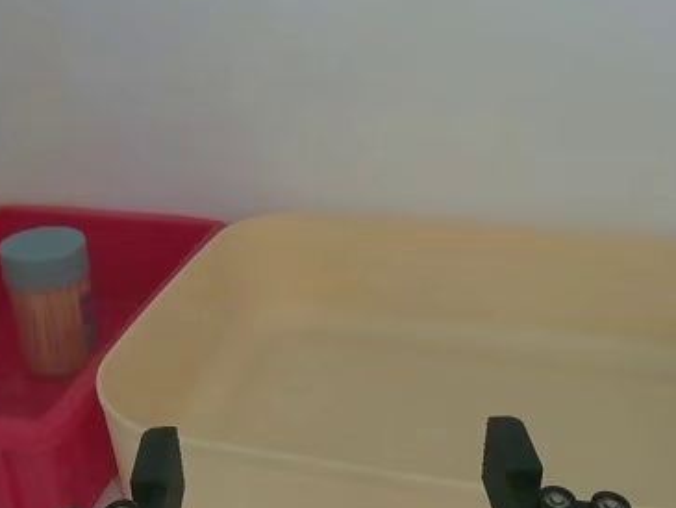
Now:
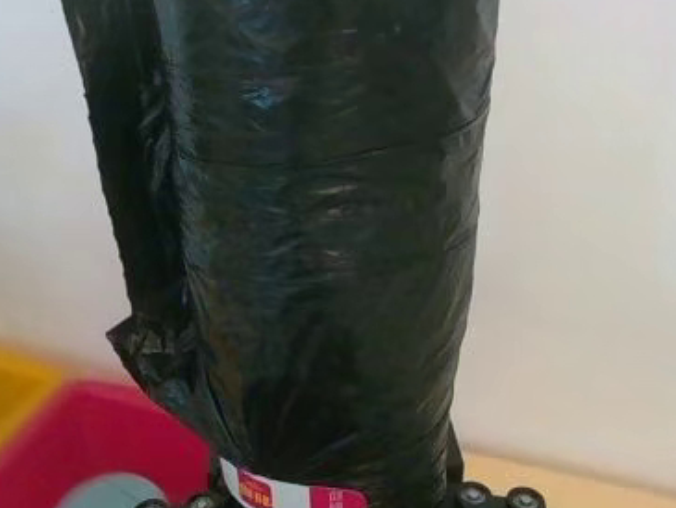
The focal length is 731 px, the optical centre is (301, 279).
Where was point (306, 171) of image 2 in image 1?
moved
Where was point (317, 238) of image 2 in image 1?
moved
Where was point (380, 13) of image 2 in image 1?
out of view
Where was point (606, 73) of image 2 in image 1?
out of view
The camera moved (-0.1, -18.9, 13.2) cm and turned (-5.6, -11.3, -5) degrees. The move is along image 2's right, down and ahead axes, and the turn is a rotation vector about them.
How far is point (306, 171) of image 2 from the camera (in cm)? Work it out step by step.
In image 1: it moved, so can't triangulate
Estimated depth: about 8.6 cm
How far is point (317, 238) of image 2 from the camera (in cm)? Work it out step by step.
In image 1: it moved, so can't triangulate
Estimated depth: about 9.0 cm
